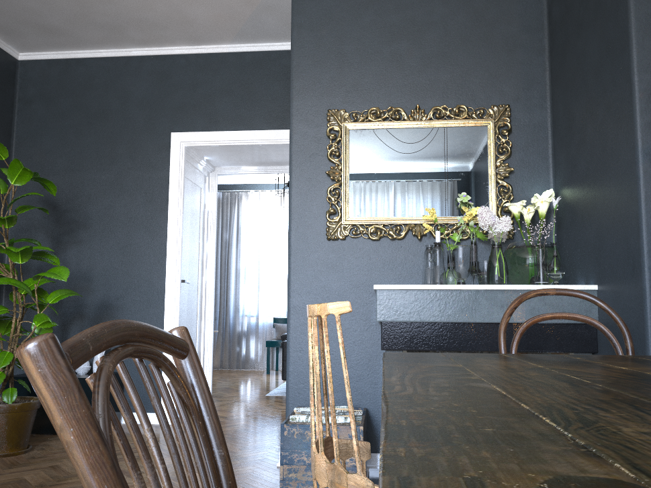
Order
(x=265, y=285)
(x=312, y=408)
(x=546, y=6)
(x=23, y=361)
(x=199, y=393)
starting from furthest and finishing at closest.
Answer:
1. (x=265, y=285)
2. (x=546, y=6)
3. (x=312, y=408)
4. (x=199, y=393)
5. (x=23, y=361)

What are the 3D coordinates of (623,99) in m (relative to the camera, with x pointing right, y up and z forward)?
(1.18, 0.57, 2.37)

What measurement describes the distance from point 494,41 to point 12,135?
3.87 meters

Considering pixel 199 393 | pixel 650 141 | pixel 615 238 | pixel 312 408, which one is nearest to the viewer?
pixel 199 393

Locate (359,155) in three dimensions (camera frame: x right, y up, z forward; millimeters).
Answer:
(198, 512, 3445)

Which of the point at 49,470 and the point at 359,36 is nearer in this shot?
the point at 49,470

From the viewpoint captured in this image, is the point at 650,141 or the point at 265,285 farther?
the point at 265,285

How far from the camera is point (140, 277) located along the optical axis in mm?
4688

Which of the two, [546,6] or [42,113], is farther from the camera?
[42,113]

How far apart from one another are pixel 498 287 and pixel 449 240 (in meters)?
0.70

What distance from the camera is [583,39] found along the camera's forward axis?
2.84 meters

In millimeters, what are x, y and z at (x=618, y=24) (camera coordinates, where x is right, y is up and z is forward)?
(1184, 888, 2419)

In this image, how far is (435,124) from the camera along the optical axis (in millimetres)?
3413

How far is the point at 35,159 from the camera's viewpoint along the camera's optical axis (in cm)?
489

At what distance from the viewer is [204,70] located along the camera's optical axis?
4.84 meters

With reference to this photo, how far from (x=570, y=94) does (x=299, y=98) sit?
58.6 inches

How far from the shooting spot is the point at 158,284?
4.66m

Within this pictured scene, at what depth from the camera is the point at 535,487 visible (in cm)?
35

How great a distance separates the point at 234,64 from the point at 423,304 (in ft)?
9.73

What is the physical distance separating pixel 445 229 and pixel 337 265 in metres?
0.63

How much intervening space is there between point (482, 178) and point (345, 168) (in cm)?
78

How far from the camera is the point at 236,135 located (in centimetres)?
471

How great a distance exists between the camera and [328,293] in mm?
3386
